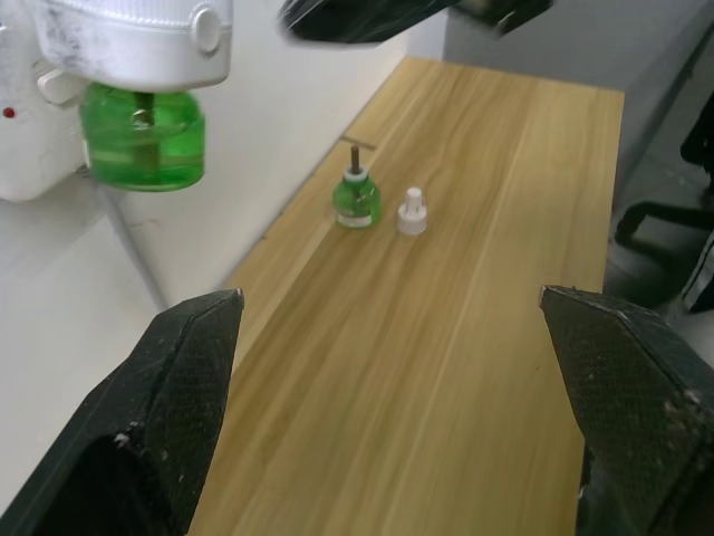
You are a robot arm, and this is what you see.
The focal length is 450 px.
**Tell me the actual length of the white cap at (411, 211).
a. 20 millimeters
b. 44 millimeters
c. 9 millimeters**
b

